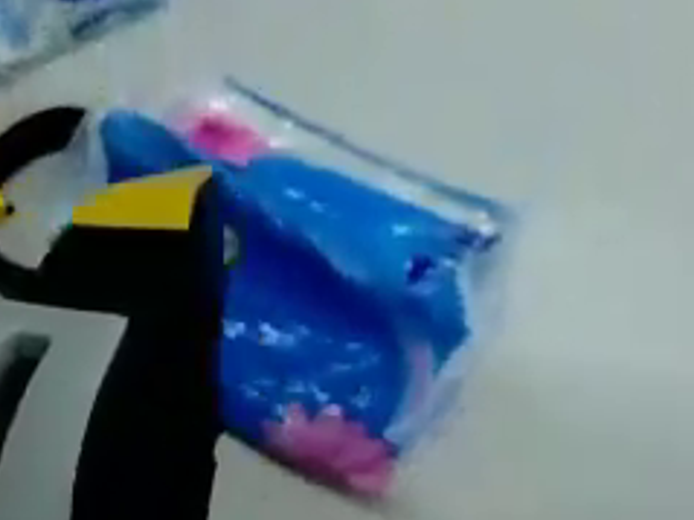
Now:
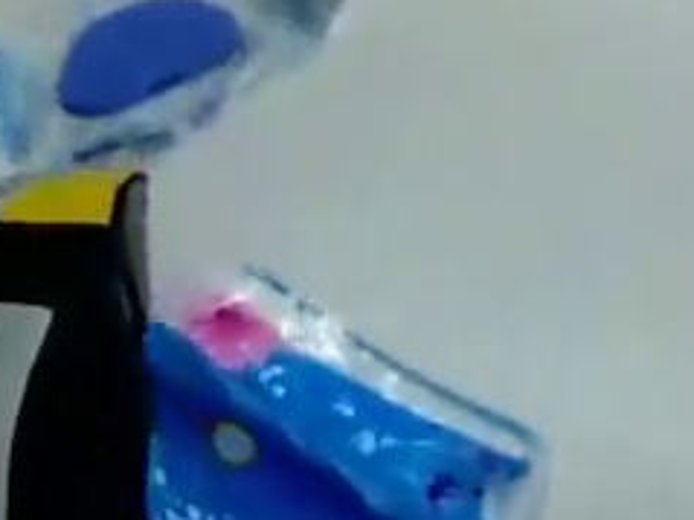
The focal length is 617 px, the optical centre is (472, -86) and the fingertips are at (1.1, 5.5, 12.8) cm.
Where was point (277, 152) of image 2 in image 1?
out of view
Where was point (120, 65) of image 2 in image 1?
out of view
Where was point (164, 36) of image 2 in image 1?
out of view
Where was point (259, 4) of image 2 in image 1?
out of view
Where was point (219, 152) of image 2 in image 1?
[201, 3]
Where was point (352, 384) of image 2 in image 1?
[329, 176]
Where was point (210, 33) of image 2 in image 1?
out of view
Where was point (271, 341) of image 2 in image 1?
[254, 147]
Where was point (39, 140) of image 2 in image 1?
[36, 26]
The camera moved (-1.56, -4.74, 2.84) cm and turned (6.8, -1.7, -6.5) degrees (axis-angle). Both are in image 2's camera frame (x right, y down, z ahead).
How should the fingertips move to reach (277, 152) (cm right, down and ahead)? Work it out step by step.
Same point in image 1: out of view, so can't triangulate
Estimated depth ≈ 25.7 cm
Right of the camera ≈ -8.9 cm
Down from the camera ≈ 10.9 cm
From the fingertips = (right, down, depth) − fingertips = (-8.9, 10.9, 25.7) − (1.1, 5.5, 12.8) = (-10.0, 5.4, 12.9) cm
Is that point where the fingertips would close? no
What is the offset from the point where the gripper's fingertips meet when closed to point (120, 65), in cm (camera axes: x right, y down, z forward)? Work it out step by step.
Same point in image 1: out of view, so can't triangulate
Estimated depth ≈ 28.2 cm
Right of the camera ≈ -18.7 cm
Down from the camera ≈ 8.0 cm
From the fingertips = (right, down, depth) − fingertips = (-18.7, 8.0, 28.2) − (1.1, 5.5, 12.8) = (-19.8, 2.5, 15.4) cm
Is that point where the fingertips would close? no
